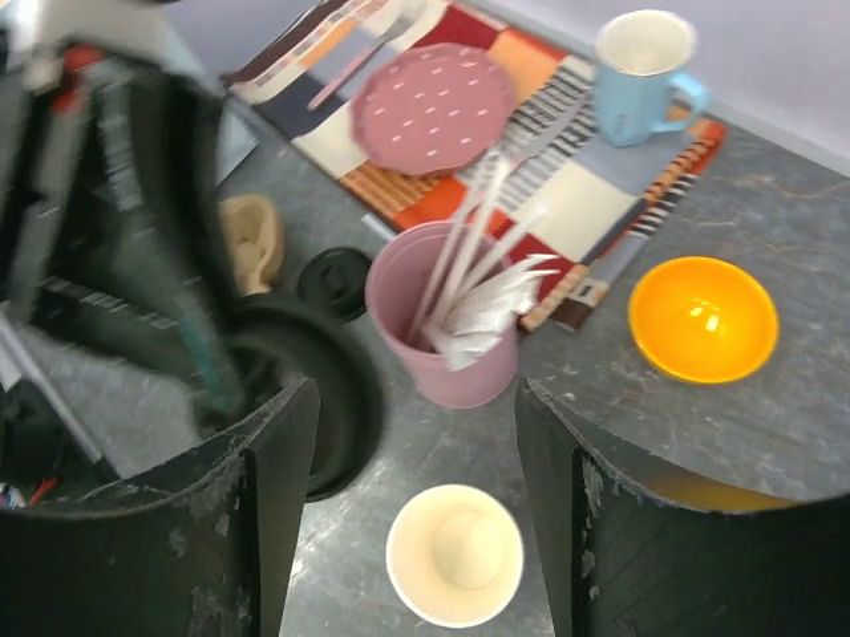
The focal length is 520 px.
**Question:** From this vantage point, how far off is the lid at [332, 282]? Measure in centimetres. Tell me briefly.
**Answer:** The depth of the lid at [332, 282] is 54.7 centimetres.

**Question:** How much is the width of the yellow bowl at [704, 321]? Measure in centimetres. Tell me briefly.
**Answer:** The width across the yellow bowl at [704, 321] works out to 11.3 centimetres.

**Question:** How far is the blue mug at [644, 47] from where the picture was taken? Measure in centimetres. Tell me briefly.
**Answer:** Looking through the camera, the blue mug at [644, 47] is about 48.8 centimetres away.

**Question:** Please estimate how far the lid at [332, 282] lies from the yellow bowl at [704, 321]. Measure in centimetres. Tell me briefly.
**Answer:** Straight-line distance, the lid at [332, 282] to the yellow bowl at [704, 321]: 35.7 centimetres.

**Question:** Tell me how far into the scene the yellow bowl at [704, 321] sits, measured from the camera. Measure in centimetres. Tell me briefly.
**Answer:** The distance from the camera to the yellow bowl at [704, 321] is 45.3 centimetres.

